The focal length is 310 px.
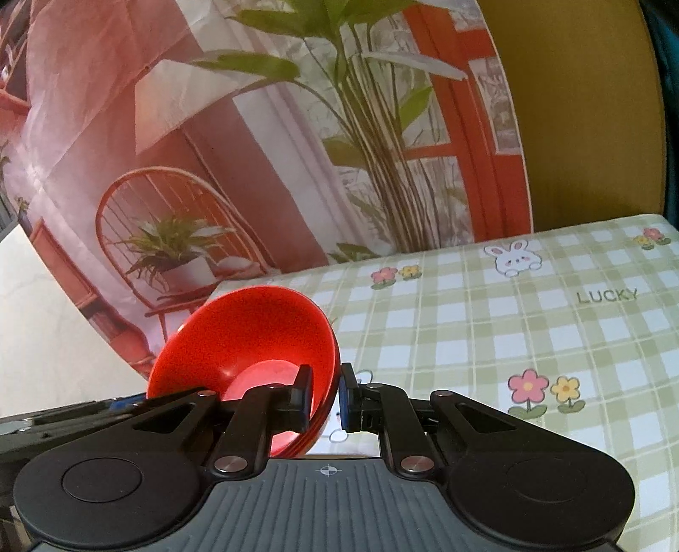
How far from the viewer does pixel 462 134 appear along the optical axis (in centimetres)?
38.9

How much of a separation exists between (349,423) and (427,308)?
32.8 centimetres

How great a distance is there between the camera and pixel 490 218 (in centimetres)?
46.2

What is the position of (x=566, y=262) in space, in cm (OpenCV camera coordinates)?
(33.3, -4.7, 34.2)

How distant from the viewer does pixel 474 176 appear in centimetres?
42.5

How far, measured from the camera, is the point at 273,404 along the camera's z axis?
0.091 m

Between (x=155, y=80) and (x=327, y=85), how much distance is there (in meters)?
0.292

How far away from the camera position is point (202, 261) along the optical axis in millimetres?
682

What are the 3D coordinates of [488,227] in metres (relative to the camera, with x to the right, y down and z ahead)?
(0.274, -0.116, 0.475)

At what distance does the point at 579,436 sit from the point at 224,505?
29.2 centimetres

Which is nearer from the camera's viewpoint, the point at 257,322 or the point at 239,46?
the point at 257,322

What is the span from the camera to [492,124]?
36.3 centimetres

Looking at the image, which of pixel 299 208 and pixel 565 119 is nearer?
pixel 565 119

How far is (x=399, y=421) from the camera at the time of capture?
74 millimetres

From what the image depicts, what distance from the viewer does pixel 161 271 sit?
0.711 meters

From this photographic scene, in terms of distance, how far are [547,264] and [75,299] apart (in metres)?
1.208

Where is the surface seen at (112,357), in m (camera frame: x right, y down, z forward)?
(-0.855, 0.245, 1.052)

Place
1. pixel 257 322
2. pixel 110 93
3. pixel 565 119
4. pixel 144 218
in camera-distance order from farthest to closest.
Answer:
1. pixel 144 218
2. pixel 110 93
3. pixel 565 119
4. pixel 257 322

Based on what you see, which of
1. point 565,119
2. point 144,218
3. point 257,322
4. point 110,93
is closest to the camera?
point 257,322

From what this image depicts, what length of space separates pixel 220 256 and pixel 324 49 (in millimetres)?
474

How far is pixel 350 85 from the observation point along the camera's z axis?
0.376 meters

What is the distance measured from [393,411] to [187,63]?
1.778 ft

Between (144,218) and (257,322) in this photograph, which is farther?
(144,218)
